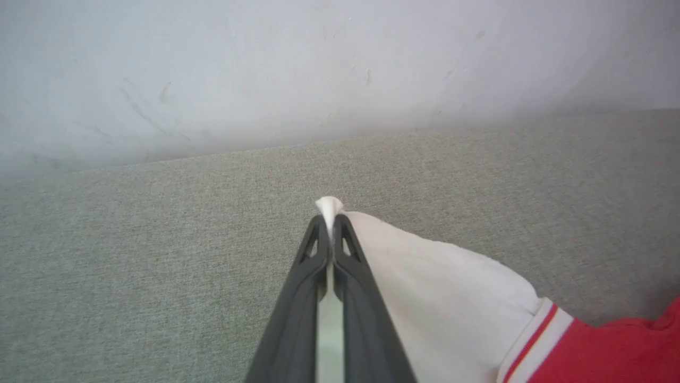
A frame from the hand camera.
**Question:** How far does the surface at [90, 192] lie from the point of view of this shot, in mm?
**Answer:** 221 mm

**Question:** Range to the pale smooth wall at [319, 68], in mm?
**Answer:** 291 mm

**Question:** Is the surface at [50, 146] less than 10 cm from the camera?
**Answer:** No

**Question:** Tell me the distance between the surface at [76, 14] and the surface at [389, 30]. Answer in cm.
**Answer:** 28.4 cm

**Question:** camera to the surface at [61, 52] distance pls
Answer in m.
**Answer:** 0.236 m

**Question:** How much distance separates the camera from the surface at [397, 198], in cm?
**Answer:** 21.7 cm

